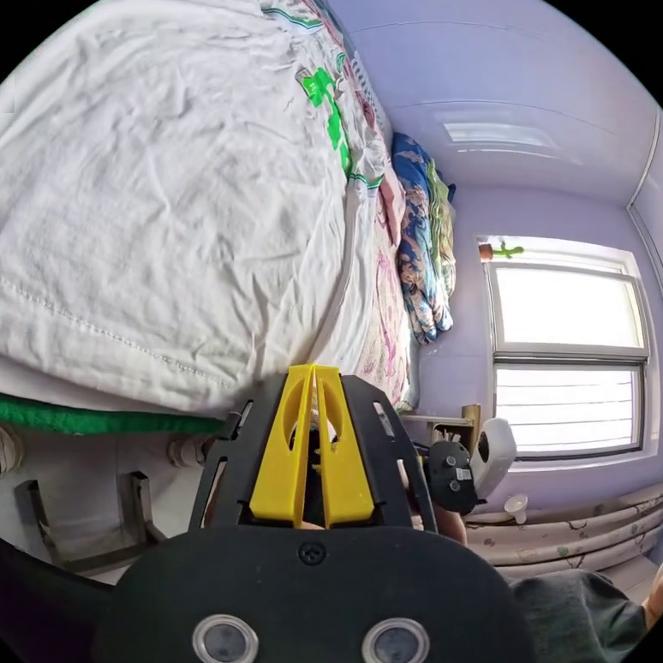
Is pixel (326, 209) less than 0.3 m away from where the picture was taken? Answer yes or no. yes
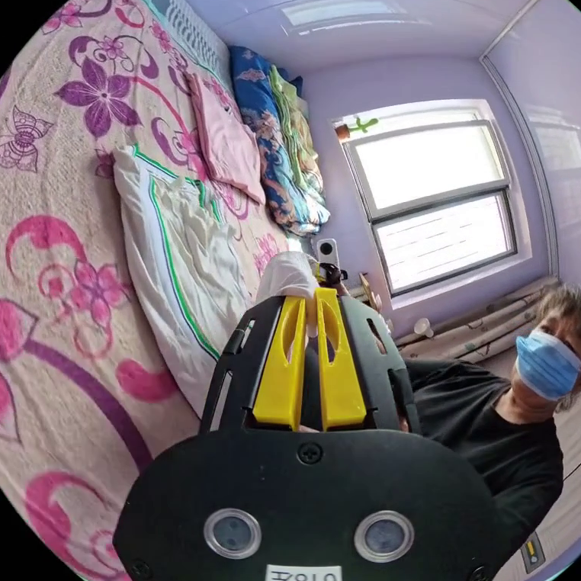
Is pixel (417, 224) less than 0.78 m away from where the picture was taken? Answer yes or no. no
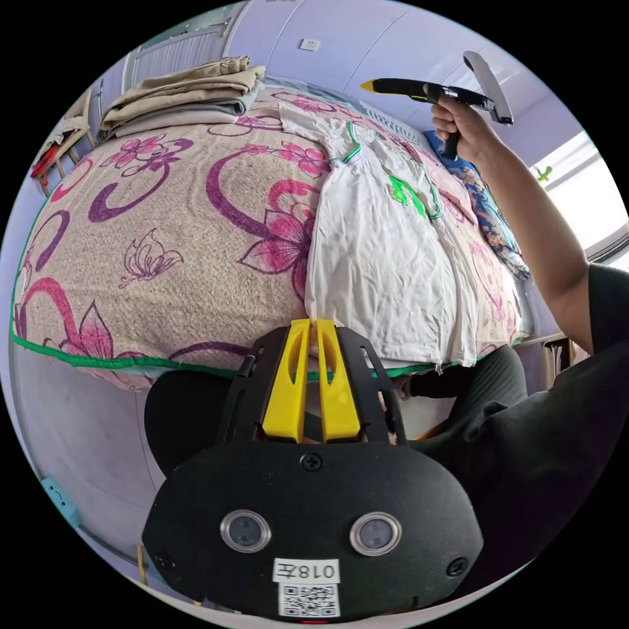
Is pixel (219, 385) less than 0.4 m away from where the picture was taken? Answer yes or no. yes
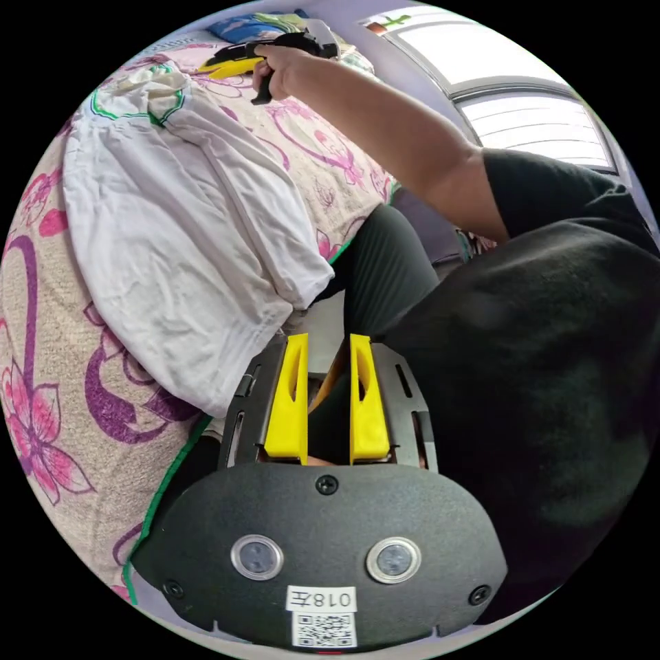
Is pixel (341, 201) less than 0.19 m away from where the picture was taken? Answer yes or no. no
